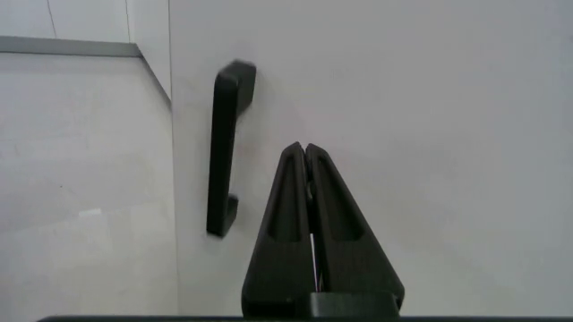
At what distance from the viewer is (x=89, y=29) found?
128.0 cm

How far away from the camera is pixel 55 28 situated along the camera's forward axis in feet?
3.981
